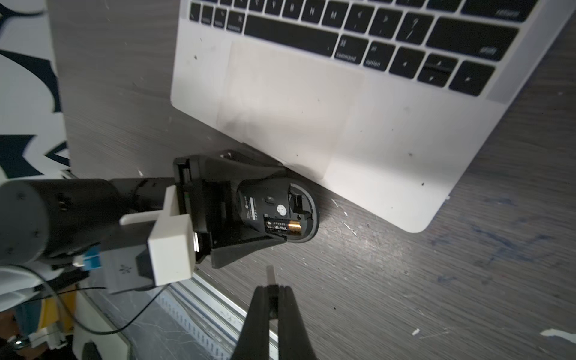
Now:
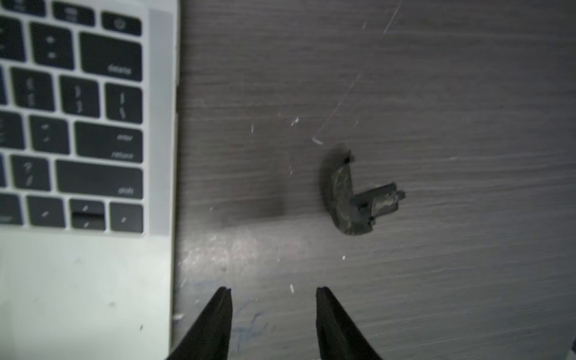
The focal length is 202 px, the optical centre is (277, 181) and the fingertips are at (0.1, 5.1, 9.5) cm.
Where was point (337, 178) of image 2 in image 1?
out of view
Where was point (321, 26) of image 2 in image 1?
out of view
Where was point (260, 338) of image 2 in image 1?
[527, 265]
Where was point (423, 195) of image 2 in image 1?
out of view
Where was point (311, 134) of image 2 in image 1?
out of view
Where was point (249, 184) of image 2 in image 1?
out of view
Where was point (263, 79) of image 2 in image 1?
out of view
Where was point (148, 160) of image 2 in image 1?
[533, 20]
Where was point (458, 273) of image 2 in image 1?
out of view
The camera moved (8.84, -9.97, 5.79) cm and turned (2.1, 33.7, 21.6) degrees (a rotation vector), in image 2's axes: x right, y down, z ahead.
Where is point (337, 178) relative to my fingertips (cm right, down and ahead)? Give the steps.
In image 1: out of view, so can't triangulate
Estimated depth ≈ 12.9 cm
Right of the camera = (x - centre x) · depth / focal length = (337 - 277) · 12.9 / 202 = 3.8 cm
Down from the camera = (y - centre y) · depth / focal length = (178 - 181) · 12.9 / 202 = -0.2 cm
From the fingertips = (right, down, depth) - fingertips = (3.8, -0.2, 12.9) - (0.1, 5.1, 9.5) = (3.7, -5.3, 3.4) cm
Between the fingers? no
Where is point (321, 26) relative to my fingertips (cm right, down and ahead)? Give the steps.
In image 1: out of view, so can't triangulate
Estimated depth ≈ 11.1 cm
Right of the camera ≈ 2.4 cm
Down from the camera ≈ -8.0 cm
From the fingertips = (right, down, depth) - fingertips = (2.4, -8.0, 11.1) - (0.1, 5.1, 9.5) = (2.3, -13.1, 1.6) cm
Between the fingers? no
